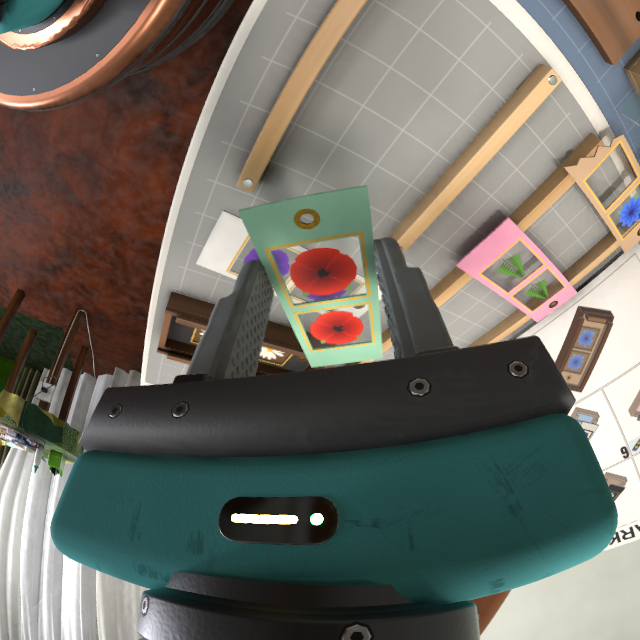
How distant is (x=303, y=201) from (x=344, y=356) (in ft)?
0.404

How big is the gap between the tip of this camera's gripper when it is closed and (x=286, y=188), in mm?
59

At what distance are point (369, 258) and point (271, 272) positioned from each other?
0.045 metres

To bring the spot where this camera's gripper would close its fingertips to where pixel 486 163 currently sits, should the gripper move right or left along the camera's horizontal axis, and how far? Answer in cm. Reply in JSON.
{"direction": "right", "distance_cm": 9.0}

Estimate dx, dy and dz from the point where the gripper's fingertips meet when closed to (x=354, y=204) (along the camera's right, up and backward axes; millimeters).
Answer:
(13, 19, 31)

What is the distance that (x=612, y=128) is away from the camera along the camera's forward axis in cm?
12.6

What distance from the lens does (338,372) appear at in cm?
6.6

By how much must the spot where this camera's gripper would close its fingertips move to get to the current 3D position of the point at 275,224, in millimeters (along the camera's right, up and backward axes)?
(-18, 13, 24)

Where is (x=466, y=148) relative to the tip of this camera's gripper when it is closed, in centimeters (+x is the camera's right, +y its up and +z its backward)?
(8.1, 7.1, -0.2)

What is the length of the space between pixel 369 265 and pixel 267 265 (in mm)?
46

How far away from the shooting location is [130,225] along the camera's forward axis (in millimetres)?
1069

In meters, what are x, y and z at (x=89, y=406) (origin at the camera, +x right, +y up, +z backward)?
(-1.507, -0.565, -1.734)

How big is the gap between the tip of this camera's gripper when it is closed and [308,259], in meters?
0.009

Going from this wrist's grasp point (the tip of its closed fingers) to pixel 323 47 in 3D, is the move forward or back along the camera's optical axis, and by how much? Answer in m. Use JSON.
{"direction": "back", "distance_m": 0.045}

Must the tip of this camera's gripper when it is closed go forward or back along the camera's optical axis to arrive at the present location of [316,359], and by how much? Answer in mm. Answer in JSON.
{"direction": "forward", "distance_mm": 69}

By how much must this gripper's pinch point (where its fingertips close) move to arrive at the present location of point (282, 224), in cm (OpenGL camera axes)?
(-1.6, 1.3, 2.4)

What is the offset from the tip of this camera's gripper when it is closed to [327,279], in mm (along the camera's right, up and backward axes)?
(3, -5, -5)

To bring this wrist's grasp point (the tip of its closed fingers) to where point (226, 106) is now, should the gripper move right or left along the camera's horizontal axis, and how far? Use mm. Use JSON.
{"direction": "left", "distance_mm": 47}

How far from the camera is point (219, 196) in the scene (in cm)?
17.6

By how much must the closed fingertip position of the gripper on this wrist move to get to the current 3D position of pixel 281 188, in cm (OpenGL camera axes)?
(-2.2, 5.0, -2.5)
